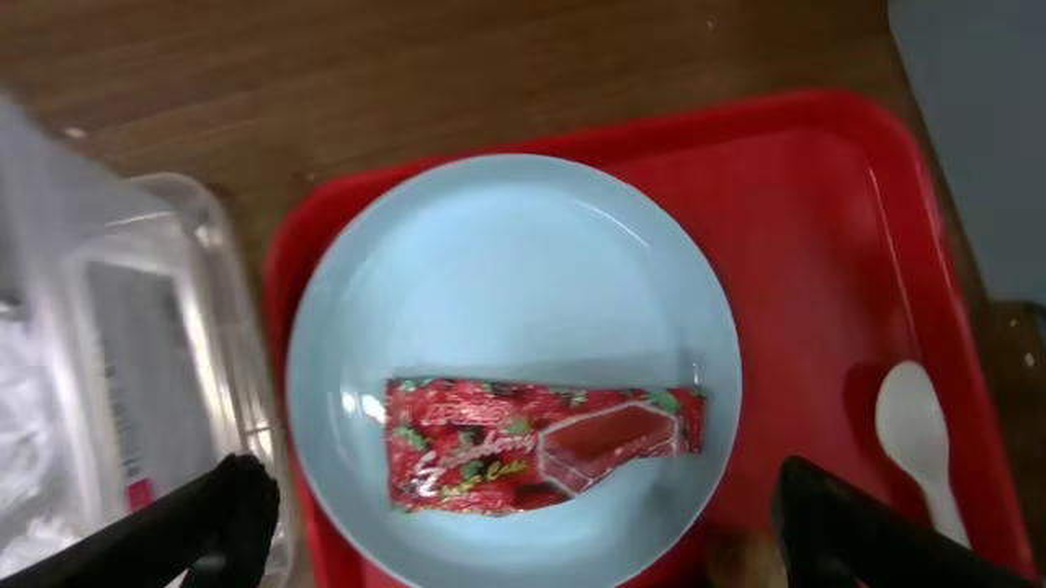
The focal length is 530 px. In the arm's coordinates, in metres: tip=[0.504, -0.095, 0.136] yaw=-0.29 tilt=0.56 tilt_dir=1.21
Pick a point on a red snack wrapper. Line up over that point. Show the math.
Red snack wrapper: at (548, 441)
Going straight down, the gripper lands at: (507, 404)
Gap right in the picture ≈ 0.018 m
Gap up in the picture ≈ -0.017 m
Picture right, in the arm's axes = (cos(yaw), sin(yaw)) = (cos(-0.29), sin(-0.29)) = (0.958, -0.286)
Picture up, in the arm's axes = (-sin(yaw), cos(yaw)) = (0.286, 0.958)
Move = gap right × picture right + gap up × picture up = 0.018 × (0.958, -0.286) + (-0.017) × (0.286, 0.958) = (0.012, -0.021) m
New position = tip + move = (0.504, -0.095) + (0.012, -0.021) = (0.516, -0.116) m
Distance to move = √(0.012² + (-0.021)²) = 0.024 m
Lined up already (within 0.02 m)? 0.024 ≥ 0.02, so no
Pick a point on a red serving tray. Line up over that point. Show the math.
Red serving tray: at (793, 196)
Going straight down, the gripper lands at: (507, 404)
Gap right in the picture ≈ 0.136 m
Gap up in the picture ≈ 0.098 m
Picture right, in the arm's axes = (cos(yaw), sin(yaw)) = (cos(-0.29), sin(-0.29)) = (0.958, -0.286)
Picture up, in the arm's axes = (-sin(yaw), cos(yaw)) = (0.286, 0.958)
Move = gap right × picture right + gap up × picture up = 0.136 × (0.958, -0.286) + 0.098 × (0.286, 0.958) = (0.158, 0.055) m
New position = tip + move = (0.504, -0.095) + (0.158, 0.055) = (0.662, -0.040) m
Distance to move = √(0.158² + 0.055²) = 0.167 m
Lined up already (within 0.02 m)? 0.167 ≥ 0.02, so no
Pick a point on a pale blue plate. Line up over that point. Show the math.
Pale blue plate: at (523, 270)
Going straight down, the gripper lands at: (507, 404)
Gap right in the picture ≈ 0.006 m
Gap up in the picture ≈ 0.059 m
Picture right, in the arm's axes = (cos(yaw), sin(yaw)) = (cos(-0.29), sin(-0.29)) = (0.958, -0.286)
Picture up, in the arm's axes = (-sin(yaw), cos(yaw)) = (0.286, 0.958)
Move = gap right × picture right + gap up × picture up = 0.006 × (0.958, -0.286) + 0.059 × (0.286, 0.958) = (0.023, 0.055) m
New position = tip + move = (0.504, -0.095) + (0.023, 0.055) = (0.527, -0.040) m
Distance to move = √(0.023² + 0.055²) = 0.060 m
Lined up already (within 0.02 m)? 0.060 ≥ 0.02, so no
